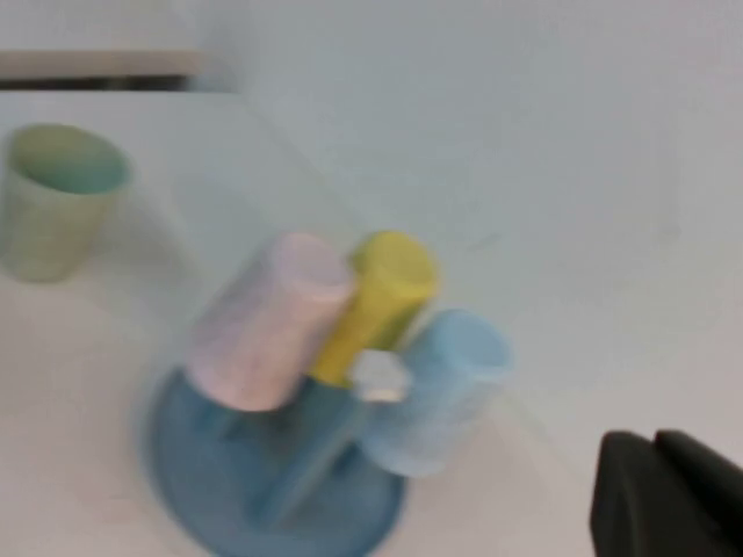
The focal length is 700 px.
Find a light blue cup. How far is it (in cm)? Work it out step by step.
Position in the image: (457, 360)
Edges: (388, 469), (482, 319)
Apparent size = √((482 − 388)² + (469 − 319)²) = 177 px
Real size ≈ 11.3 cm
Depth = focal length × real size ÷ apparent size = 700 × 11.3 ÷ 177 = 44.7 cm
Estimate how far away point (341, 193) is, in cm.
72.9
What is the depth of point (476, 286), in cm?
64.9
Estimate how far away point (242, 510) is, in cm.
42.7
